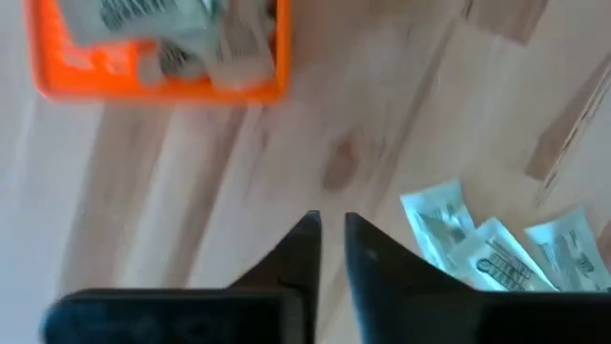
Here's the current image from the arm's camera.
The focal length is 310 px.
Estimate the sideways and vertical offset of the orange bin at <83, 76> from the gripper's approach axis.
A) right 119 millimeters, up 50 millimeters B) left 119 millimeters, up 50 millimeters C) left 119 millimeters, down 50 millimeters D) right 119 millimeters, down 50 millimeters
B) left 119 millimeters, up 50 millimeters
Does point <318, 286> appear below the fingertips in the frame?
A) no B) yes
B) yes
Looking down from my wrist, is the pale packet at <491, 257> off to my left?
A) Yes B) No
B) No
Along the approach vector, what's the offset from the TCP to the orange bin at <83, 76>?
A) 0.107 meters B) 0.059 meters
B) 0.059 meters
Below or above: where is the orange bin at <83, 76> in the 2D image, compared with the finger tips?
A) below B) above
B) above
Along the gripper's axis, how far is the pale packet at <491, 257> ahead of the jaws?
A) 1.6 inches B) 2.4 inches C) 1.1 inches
B) 2.4 inches
